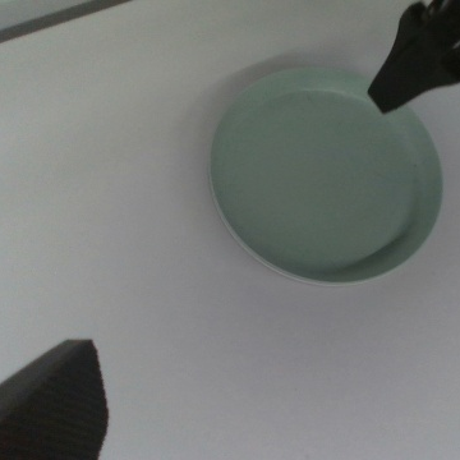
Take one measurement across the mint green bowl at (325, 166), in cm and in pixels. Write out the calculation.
Actual span ≈ 19.0 cm
Edge pixels: (228, 111), (421, 244)
Span in the image = √((421 − 228)² + (244 − 111)²) = 234 px
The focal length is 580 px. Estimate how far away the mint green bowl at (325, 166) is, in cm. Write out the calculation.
Distance = focal length × actual span / span in the image = 580 × 19.0 / 234 = 47.1 cm
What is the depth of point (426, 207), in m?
0.477
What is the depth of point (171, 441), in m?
0.393
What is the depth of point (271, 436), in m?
0.405
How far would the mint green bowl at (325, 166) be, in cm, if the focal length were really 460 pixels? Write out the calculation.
Distance = focal length × actual span / span in the image = 460 × 19.0 / 234 = 37.4 cm
